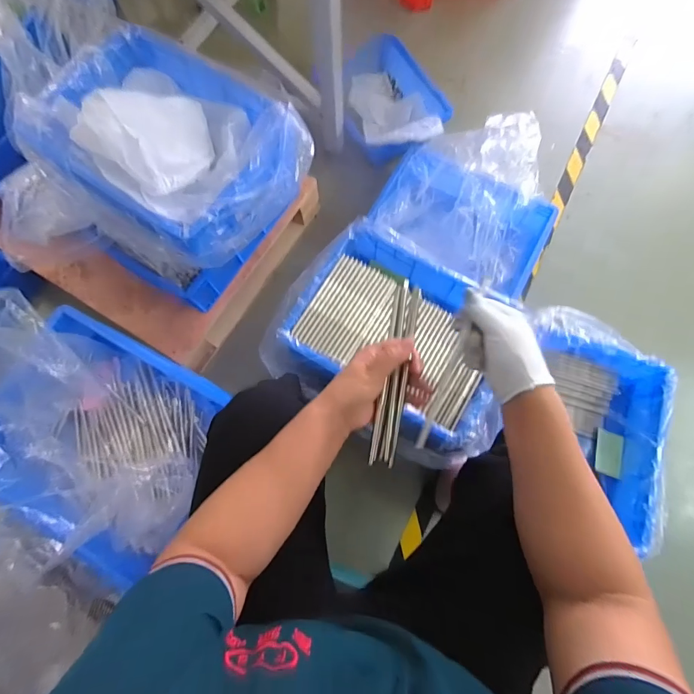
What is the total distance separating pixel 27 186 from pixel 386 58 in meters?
0.989

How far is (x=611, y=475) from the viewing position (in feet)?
2.704

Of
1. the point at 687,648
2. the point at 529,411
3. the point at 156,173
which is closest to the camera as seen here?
the point at 529,411

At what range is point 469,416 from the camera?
0.700 metres

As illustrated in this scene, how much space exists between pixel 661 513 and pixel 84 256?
1357mm

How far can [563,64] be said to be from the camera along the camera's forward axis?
4.186ft

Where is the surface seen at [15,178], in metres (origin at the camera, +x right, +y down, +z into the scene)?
(-0.663, -0.337, 0.763)

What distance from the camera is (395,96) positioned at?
114.1cm

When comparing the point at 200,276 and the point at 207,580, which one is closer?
the point at 207,580

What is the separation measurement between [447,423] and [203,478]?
45.4 centimetres

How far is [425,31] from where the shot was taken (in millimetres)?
1389

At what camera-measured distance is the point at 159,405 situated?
2.272ft

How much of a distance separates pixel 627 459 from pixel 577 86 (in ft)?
3.770

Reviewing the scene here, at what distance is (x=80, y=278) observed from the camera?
0.921 m

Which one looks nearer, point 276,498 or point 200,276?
point 276,498

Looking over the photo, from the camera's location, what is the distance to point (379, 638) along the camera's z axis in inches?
12.32

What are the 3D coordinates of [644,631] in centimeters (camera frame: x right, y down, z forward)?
(23.0, 22.0, 29.5)

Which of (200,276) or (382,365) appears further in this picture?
(200,276)

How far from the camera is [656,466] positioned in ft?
2.507

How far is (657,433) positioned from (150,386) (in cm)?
100.9

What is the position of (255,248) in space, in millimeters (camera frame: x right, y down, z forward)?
(-218, -235, 910)

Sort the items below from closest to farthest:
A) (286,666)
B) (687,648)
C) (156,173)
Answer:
(286,666) → (156,173) → (687,648)

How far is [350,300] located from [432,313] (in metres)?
0.172
